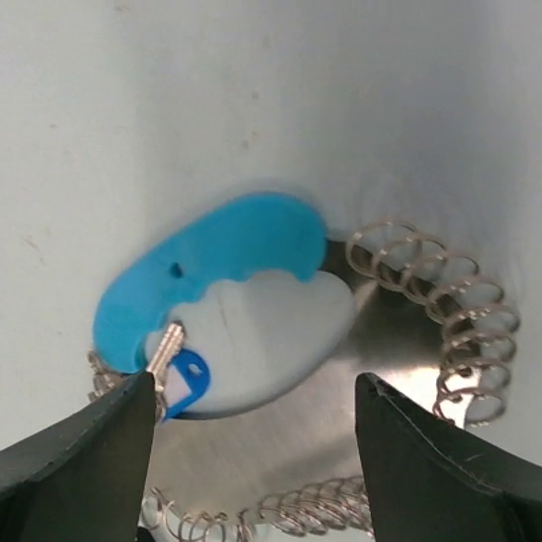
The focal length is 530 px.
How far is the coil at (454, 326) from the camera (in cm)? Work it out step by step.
Actual span ≈ 7.1 cm
Edge pixels: (395, 221), (504, 413)
Apparent span = √((504 − 395)² + (413 − 221)²) = 221 px
Depth = focal length × actual span ÷ apparent span = 530 × 7.1 ÷ 221 = 17.0 cm
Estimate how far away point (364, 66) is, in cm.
15.5
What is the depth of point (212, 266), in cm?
19.6
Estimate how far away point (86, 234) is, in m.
0.22
